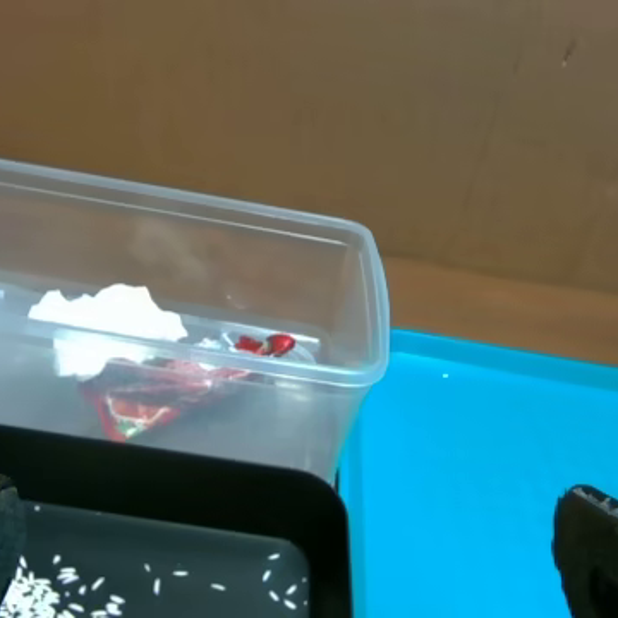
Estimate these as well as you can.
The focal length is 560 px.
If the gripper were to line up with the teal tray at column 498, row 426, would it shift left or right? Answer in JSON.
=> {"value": "right"}
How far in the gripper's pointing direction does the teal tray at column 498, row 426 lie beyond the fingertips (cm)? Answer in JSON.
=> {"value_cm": 24.3}
